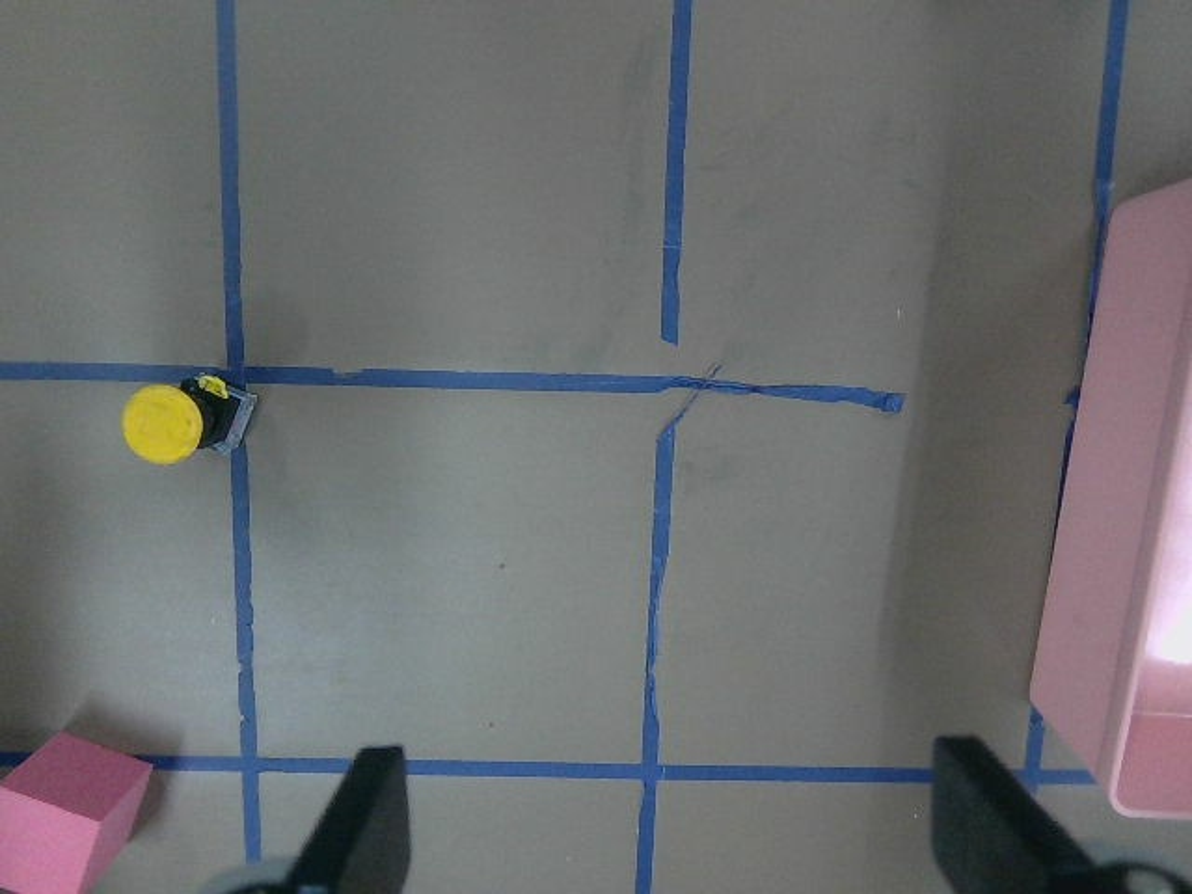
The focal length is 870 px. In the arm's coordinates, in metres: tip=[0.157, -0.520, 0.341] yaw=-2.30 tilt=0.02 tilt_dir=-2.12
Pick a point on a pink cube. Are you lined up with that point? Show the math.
Pink cube: pixel (71, 799)
Going straight down, the gripper lands at: (612, 493)
Offset right in the picture ≈ -0.297 m
Offset up in the picture ≈ -0.152 m
Picture right, in the arm's axes = (cos(yaw), sin(yaw)) = (cos(-2.30), sin(-2.30)) = (-0.666, -0.746)
Picture up, in the arm's axes = (-sin(yaw), cos(yaw)) = (0.746, -0.666)
Move = offset right · picture right + offset up · picture up = -0.297 · (-0.666, -0.746) + (-0.152) · (0.746, -0.666) = (0.084, 0.323) m
New position = tip + move = (0.157, -0.520) + (0.084, 0.323) = (0.241, -0.197) m
Length of the move = √(0.084² + 0.323²) = 0.334 m
Lined up (within 0.02 m)? 0.334 ≥ 0.02, so no
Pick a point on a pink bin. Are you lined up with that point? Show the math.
Pink bin: pixel (1110, 688)
Going straight down, the gripper lands at: (612, 493)
Offset right in the picture ≈ 0.245 m
Offset up in the picture ≈ -0.095 m
Picture right, in the arm's axes = (cos(yaw), sin(yaw)) = (cos(-2.30), sin(-2.30)) = (-0.666, -0.746)
Picture up, in the arm's axes = (-sin(yaw), cos(yaw)) = (0.746, -0.666)
Move = offset right · picture right + offset up · picture up = 0.245 · (-0.666, -0.746) + (-0.095) · (0.746, -0.666) = (-0.234, -0.119) m
New position = tip + move = (0.157, -0.520) + (-0.234, -0.119) = (-0.077, -0.639) m
Length of the move = √((-0.234)² + (-0.119)²) = 0.263 m
Lined up (within 0.02 m)? 0.263 ≥ 0.02, so no
